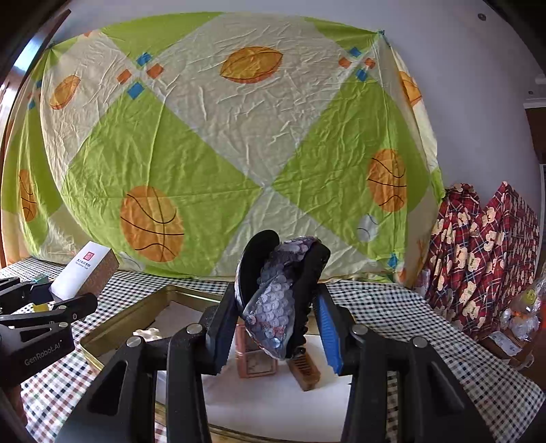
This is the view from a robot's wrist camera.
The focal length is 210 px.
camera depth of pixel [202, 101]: 0.357 meters
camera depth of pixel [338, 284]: 0.461 meters
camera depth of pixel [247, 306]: 0.095 meters
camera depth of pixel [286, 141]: 0.407 meters
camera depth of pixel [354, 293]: 0.412 meters
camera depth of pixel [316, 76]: 0.393 meters
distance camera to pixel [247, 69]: 0.362 meters
